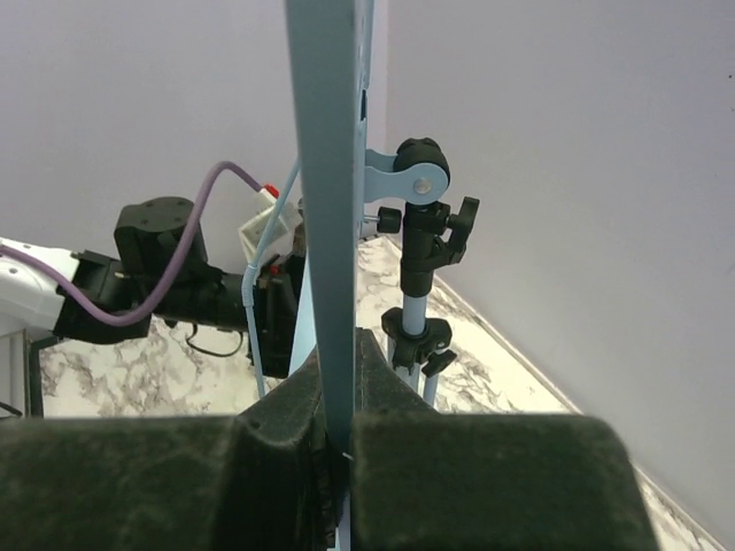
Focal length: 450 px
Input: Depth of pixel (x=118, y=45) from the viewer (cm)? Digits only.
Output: 62.5
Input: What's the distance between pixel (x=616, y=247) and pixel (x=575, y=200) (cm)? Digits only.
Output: 8.3
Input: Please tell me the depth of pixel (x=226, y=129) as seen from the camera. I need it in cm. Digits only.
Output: 77.0
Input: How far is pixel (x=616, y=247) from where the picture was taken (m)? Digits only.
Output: 0.581
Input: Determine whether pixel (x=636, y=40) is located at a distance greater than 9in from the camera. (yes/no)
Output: yes
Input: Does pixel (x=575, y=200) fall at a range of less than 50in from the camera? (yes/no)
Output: yes
